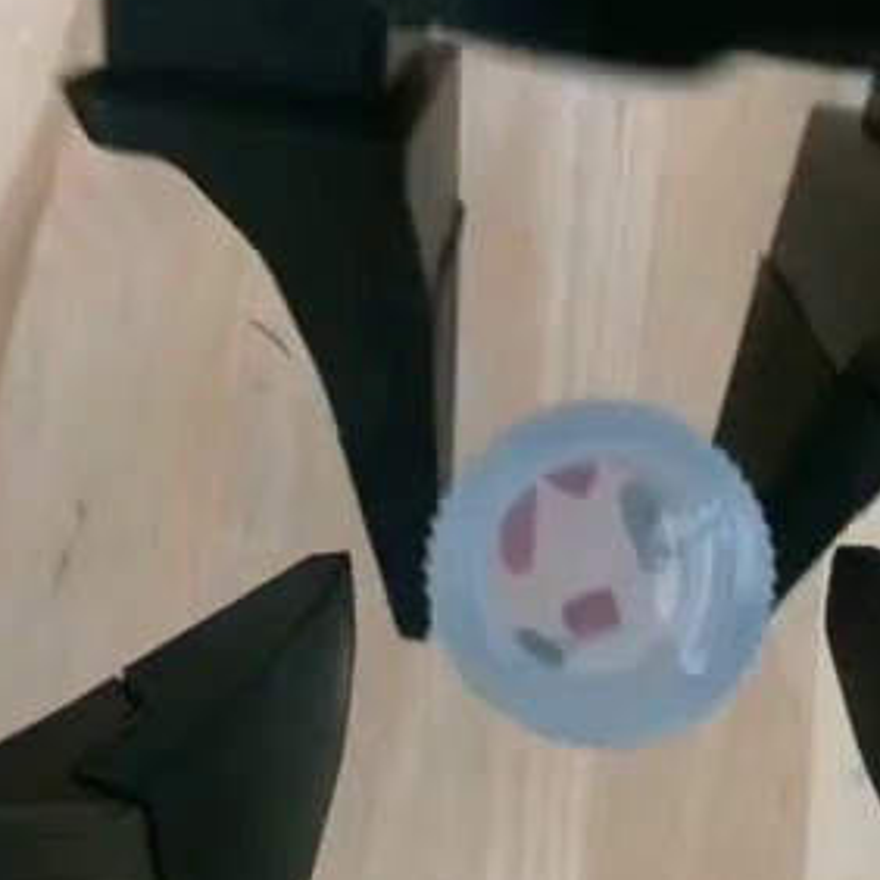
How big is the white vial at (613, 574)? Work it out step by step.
True span ≈ 3.1 cm
Edge pixels: (429, 574), (772, 574)
Span in pixels = 772 - 429 = 343 px
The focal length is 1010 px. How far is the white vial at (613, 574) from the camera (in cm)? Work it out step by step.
Distance = focal length · true span / span in pixels = 1010 · 3.1 / 343 = 9.1 cm
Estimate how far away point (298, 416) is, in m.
0.218
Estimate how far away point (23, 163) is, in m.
0.223
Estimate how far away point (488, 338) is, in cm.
22.8
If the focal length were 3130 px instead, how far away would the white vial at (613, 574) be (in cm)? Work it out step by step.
Distance = focal length · true span / span in pixels = 3130 · 3.1 / 343 = 28.3 cm
